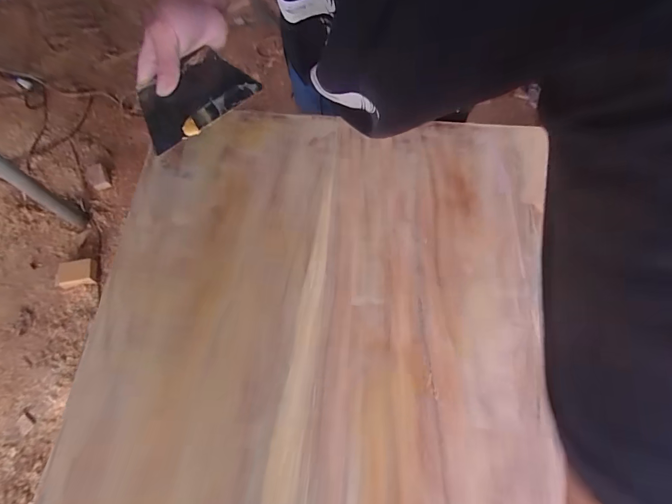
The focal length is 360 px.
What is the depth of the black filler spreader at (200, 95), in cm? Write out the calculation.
Edge pixels: (154, 151), (260, 82)
True size: about 12.3 cm
Size in the image = sqrt((260 - 154)^2 + (151 - 82)^2) = 126 px
Distance from the camera = focal length * true size / size in the image = 360 * 12.3 / 126 = 35.1 cm
